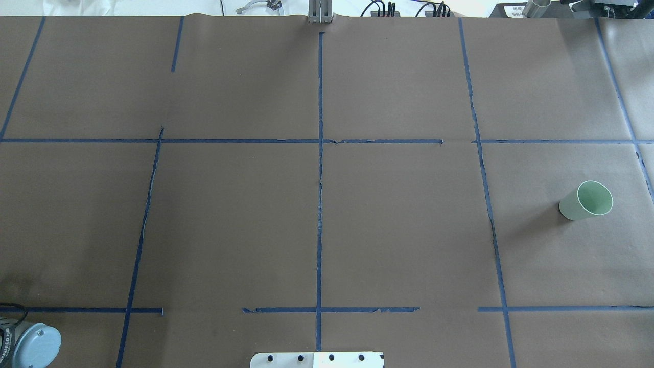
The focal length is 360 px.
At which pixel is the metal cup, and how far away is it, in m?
(531, 9), 1.078 m
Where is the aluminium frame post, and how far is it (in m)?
(320, 10), 0.986 m
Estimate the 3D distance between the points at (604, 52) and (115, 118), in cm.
134.3
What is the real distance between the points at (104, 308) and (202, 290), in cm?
20.3
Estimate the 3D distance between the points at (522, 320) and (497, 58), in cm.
68.1
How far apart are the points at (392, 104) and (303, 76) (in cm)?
25.2
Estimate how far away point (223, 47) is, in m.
0.997
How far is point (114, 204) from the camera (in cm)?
83.2
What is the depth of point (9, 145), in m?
0.891
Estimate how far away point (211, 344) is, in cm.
73.2
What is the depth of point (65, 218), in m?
0.822
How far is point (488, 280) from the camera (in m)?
0.785
